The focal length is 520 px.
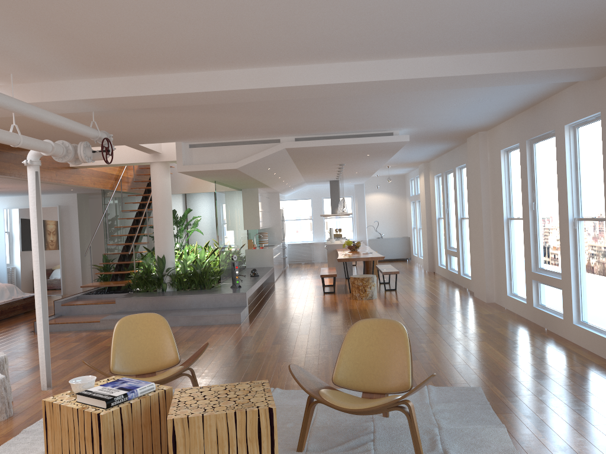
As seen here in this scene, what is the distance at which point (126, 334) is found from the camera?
4.37 m

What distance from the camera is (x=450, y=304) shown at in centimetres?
832

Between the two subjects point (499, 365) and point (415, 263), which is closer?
point (499, 365)

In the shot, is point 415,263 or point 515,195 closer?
point 515,195

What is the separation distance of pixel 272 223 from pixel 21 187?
6.86 meters

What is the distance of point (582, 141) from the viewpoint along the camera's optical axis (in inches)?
215

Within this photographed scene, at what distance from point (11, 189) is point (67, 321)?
3.91 m

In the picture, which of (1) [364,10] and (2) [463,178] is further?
(2) [463,178]

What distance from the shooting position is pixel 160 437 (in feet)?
10.0

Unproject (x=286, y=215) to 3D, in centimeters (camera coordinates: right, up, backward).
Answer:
(-55, 39, -1777)

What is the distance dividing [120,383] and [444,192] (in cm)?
944

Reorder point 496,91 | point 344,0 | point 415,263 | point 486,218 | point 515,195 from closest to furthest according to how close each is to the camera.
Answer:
point 344,0 < point 496,91 < point 515,195 < point 486,218 < point 415,263

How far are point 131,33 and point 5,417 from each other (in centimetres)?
315

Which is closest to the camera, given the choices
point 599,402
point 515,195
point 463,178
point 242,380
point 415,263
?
point 599,402

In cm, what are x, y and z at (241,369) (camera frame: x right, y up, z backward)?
(-62, -143, -527)

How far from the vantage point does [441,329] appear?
6.60m

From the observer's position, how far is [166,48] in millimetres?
3900

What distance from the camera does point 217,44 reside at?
3.87m

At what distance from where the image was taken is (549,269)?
634 centimetres

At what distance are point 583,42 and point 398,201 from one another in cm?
1267

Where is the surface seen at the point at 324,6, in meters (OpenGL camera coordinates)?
(0.13, 1.37, -3.27)

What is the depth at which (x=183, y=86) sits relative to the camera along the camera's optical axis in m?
4.55

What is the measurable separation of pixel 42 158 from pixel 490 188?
6968 millimetres
